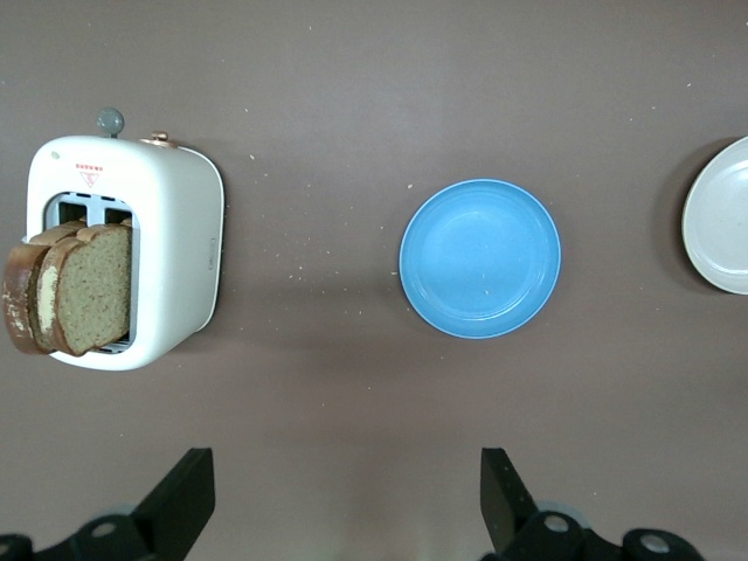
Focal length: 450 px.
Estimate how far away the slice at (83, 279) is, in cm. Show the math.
Physical size ≈ 10.7 cm
Edges: (83, 229), (83, 353)
Apparent size = 353 - 229 = 124 px
Distance = focal length * physical size / apparent size = 450 * 10.7 / 124 = 38.8 cm
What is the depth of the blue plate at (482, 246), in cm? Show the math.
Physical size ≈ 19.9 cm
Edges: (400, 258), (560, 258)
Apparent size = 560 - 400 = 160 px
Distance = focal length * physical size / apparent size = 450 * 19.9 / 160 = 56.0 cm
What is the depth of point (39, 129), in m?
0.546
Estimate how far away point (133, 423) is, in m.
0.632
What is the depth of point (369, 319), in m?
0.599
